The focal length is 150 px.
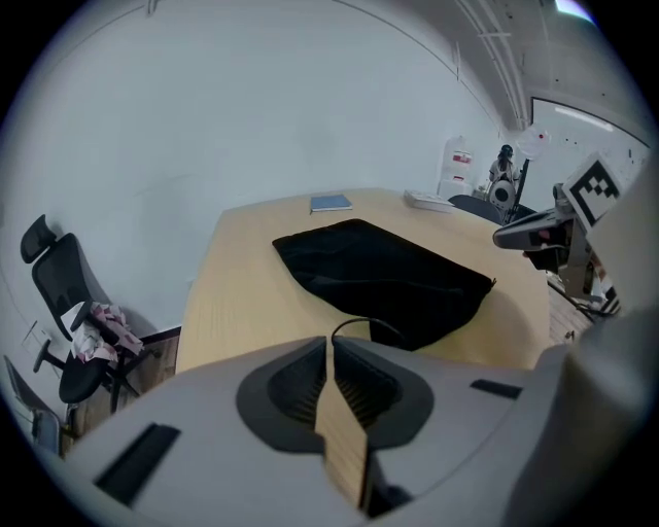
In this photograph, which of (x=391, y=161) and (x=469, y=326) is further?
(x=391, y=161)

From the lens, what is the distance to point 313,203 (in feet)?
1.936

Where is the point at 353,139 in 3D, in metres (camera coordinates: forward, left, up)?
(0.796, -0.142, 0.745)

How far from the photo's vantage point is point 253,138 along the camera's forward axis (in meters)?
0.578

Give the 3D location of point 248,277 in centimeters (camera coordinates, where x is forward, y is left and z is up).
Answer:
(23.6, 13.3, -2.6)

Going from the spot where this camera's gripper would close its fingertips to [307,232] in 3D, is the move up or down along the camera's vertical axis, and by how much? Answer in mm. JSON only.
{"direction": "up", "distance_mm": 125}

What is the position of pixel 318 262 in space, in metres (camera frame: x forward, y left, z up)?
(0.256, 0.019, -0.002)

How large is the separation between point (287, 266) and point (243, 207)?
0.596 metres

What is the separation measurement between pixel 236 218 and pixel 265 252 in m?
0.338

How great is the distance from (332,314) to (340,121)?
39.79 inches

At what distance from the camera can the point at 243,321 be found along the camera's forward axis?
166 mm

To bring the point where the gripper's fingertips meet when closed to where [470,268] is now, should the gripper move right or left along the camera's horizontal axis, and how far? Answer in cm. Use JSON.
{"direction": "right", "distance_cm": 26.1}

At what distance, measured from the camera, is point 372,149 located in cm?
88.4

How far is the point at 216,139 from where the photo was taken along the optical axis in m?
0.500

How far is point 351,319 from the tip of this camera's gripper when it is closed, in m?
0.066

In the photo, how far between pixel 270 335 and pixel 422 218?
21.04 inches

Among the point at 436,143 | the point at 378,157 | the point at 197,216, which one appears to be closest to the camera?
the point at 197,216

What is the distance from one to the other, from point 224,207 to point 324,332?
0.815 metres

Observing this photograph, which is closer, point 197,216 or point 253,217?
point 253,217

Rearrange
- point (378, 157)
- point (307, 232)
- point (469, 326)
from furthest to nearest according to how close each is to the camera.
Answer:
point (378, 157) > point (307, 232) > point (469, 326)

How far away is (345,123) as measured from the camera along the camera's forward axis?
28.40 inches

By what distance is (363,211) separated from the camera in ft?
1.697

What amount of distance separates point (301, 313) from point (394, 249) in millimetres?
214

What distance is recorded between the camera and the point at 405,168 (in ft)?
3.559

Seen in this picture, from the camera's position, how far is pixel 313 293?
0.205 meters

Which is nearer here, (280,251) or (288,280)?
(288,280)

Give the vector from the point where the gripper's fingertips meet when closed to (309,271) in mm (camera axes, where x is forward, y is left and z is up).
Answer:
(131, 41, 38)
